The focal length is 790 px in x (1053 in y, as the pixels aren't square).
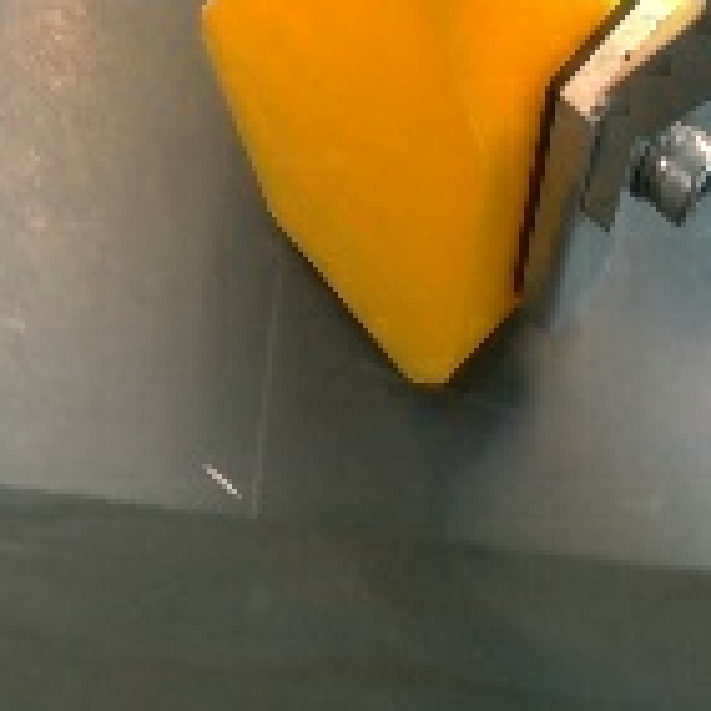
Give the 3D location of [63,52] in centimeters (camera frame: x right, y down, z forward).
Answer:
(-6.5, -5.1, 17.3)

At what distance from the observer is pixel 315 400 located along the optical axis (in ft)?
0.462

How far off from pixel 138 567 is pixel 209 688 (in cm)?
1.8

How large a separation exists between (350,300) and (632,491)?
0.182 feet

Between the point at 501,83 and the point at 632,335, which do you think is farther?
the point at 632,335

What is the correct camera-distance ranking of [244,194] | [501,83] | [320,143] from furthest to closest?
[244,194], [320,143], [501,83]

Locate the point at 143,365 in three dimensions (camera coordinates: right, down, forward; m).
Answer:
(-0.038, 0.001, 0.142)

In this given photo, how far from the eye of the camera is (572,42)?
11.7cm

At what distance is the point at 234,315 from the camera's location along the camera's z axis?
0.148m

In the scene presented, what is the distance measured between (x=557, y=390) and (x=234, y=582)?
63 millimetres

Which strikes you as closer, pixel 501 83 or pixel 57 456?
pixel 501 83

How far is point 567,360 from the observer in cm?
14.7

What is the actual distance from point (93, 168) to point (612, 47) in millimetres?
103

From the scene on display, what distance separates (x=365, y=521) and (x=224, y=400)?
30 mm

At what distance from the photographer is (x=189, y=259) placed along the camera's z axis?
0.498 feet

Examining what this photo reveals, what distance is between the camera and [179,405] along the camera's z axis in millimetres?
139

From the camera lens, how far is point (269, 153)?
14.4 centimetres

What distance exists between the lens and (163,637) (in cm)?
12.3

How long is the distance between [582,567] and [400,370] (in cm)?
4.0

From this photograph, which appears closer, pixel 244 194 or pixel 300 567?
pixel 300 567

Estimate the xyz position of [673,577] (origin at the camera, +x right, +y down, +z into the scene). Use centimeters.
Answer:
(5.2, 2.7, 13.0)

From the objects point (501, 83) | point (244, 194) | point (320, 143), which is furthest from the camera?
point (244, 194)

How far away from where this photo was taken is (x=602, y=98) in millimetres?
105
